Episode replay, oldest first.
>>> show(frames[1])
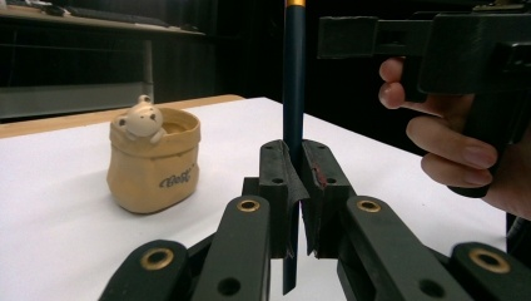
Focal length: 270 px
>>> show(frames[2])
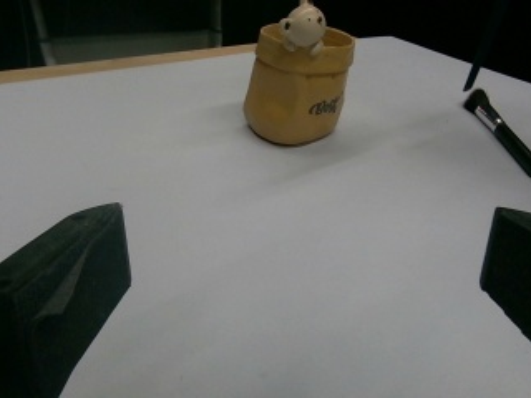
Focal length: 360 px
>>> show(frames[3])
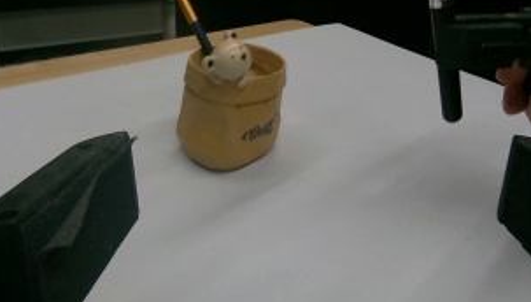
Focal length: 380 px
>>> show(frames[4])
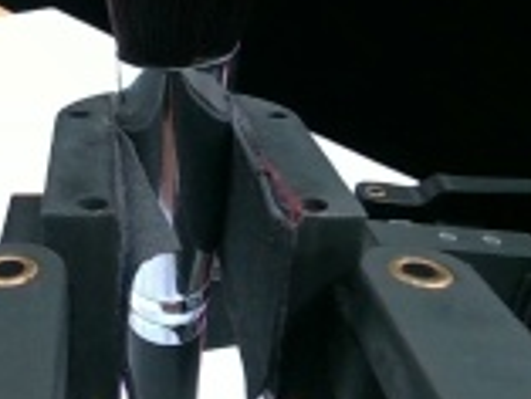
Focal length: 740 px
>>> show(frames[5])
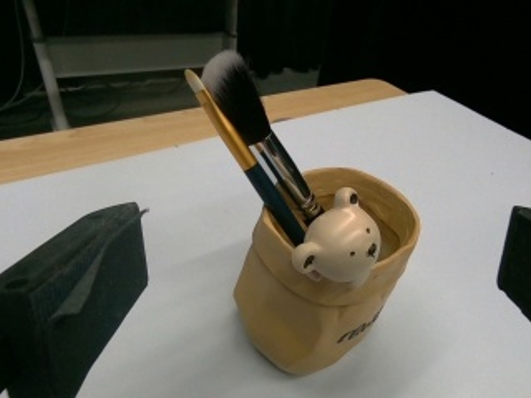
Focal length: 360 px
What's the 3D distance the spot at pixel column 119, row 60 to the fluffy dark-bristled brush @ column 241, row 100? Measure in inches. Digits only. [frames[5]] 61.8
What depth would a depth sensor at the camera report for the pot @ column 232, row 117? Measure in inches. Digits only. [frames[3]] 10.7
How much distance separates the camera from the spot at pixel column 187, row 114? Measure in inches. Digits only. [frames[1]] 10.9
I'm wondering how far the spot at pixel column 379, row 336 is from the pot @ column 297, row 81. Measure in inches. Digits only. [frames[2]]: 7.0
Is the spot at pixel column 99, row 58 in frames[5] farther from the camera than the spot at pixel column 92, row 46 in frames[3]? no
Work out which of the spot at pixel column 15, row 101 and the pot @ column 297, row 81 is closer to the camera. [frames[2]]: pot @ column 297, row 81
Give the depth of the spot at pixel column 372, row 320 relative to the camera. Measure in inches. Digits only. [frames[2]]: 6.7
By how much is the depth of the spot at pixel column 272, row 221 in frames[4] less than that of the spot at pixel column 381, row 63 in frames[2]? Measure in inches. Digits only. 16.8
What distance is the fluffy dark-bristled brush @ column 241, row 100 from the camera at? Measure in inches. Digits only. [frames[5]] 5.5
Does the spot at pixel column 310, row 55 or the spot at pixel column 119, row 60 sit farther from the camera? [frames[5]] spot at pixel column 310, row 55
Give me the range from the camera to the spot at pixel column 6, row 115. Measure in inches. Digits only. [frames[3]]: 13.2
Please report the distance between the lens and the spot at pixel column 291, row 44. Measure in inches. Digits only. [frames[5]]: 87.6
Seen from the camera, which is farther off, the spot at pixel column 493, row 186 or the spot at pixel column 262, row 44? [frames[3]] spot at pixel column 262, row 44
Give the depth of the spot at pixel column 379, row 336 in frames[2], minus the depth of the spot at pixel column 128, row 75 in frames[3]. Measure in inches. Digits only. -10.1
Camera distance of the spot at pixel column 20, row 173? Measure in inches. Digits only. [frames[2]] 9.3
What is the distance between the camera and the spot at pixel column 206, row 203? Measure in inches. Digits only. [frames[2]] 9.0
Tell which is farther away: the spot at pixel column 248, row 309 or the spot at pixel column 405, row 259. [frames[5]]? spot at pixel column 248, row 309
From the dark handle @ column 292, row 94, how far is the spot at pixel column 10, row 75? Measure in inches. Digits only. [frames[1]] 67.4
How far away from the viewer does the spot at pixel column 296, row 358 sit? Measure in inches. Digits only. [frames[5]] 6.7
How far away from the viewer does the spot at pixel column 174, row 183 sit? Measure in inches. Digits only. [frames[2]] 9.6
